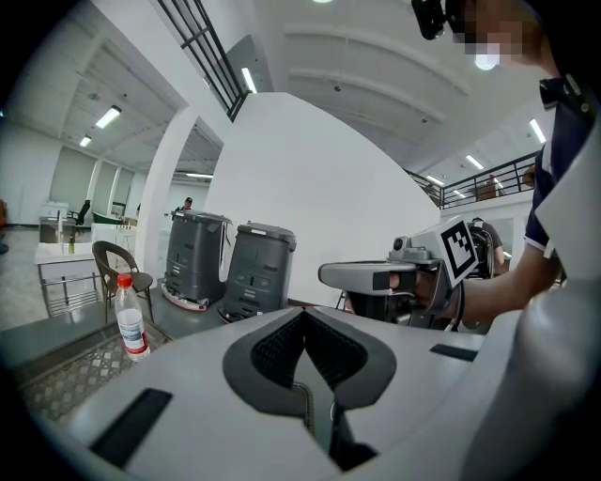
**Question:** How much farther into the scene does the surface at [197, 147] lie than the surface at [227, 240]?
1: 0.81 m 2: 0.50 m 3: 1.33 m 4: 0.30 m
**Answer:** 1

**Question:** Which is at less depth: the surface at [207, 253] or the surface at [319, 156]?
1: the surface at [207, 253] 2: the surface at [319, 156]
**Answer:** 1

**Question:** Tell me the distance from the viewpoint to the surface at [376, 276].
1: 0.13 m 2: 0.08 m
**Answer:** 1

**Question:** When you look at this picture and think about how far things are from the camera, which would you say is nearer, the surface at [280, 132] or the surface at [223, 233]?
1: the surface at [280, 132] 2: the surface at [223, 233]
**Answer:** 2

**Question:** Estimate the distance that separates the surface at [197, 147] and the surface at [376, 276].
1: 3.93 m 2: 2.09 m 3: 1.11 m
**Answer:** 1

